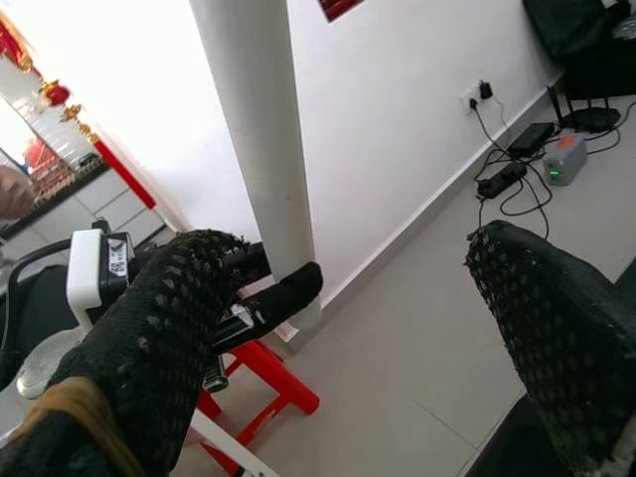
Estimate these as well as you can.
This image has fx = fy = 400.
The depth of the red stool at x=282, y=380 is 114 cm.
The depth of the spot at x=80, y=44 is 94 cm.
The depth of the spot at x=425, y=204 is 153 cm.
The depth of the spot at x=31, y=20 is 90 cm.
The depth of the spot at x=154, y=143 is 105 cm.
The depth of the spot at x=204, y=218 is 115 cm.
